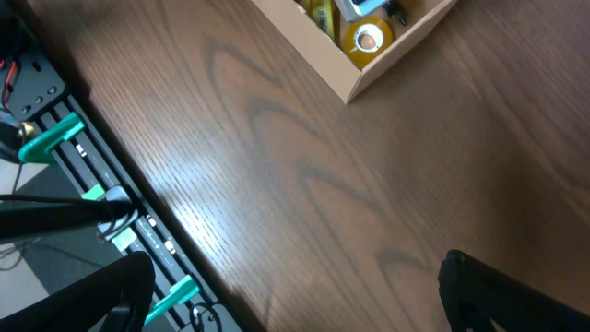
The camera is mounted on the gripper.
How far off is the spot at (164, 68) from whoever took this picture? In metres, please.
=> Maybe 0.374 m.
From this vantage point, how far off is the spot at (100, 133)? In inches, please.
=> About 14.0 in.
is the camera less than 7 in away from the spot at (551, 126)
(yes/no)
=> no
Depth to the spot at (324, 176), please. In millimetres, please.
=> Its depth is about 358 mm.
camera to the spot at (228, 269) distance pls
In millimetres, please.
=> Its depth is about 352 mm.
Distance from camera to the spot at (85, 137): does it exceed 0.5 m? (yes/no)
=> no
